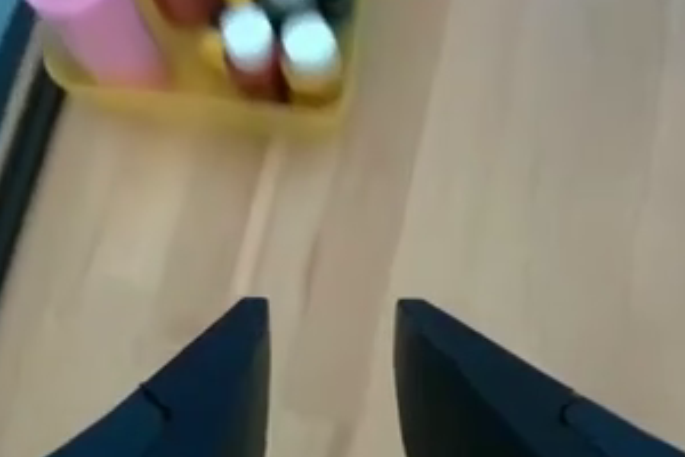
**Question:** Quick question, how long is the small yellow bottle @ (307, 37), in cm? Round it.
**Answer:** About 5 cm.

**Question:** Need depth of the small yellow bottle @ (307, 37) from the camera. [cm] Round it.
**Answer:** I'd estimate 39 cm.

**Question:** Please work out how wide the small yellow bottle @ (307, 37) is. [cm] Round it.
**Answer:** About 3 cm.

